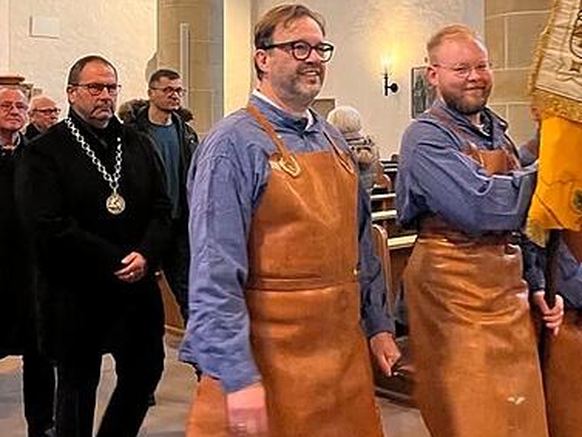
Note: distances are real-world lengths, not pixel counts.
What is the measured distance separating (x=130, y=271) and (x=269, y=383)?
124 centimetres

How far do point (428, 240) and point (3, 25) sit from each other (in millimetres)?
12693

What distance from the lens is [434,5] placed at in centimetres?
1334

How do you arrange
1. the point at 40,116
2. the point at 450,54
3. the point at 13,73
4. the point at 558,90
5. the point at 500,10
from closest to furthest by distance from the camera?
1. the point at 558,90
2. the point at 450,54
3. the point at 40,116
4. the point at 500,10
5. the point at 13,73

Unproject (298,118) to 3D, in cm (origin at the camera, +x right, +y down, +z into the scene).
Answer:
(2, -24, 222)

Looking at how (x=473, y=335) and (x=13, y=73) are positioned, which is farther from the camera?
(x=13, y=73)

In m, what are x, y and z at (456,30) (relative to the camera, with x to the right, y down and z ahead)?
(0.44, -0.50, 2.47)

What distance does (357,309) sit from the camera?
2.27m

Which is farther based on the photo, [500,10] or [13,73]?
[13,73]

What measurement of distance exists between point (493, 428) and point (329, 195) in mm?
755

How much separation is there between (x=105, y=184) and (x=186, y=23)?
23.0 ft

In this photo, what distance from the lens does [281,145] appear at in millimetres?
2164

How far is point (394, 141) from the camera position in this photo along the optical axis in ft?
46.2

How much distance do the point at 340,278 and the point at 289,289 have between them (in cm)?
14

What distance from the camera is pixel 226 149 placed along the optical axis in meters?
2.10

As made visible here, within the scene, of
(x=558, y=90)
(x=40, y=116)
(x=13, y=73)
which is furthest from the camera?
(x=13, y=73)

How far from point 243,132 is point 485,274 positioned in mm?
762

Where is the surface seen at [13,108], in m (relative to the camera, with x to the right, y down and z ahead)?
(-1.26, -0.50, 4.27)

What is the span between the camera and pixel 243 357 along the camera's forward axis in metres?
1.99

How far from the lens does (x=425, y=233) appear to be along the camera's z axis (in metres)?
2.53

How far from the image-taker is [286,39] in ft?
7.09

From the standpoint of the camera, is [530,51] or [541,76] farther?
[530,51]

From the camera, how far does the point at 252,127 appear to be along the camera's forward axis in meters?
2.16
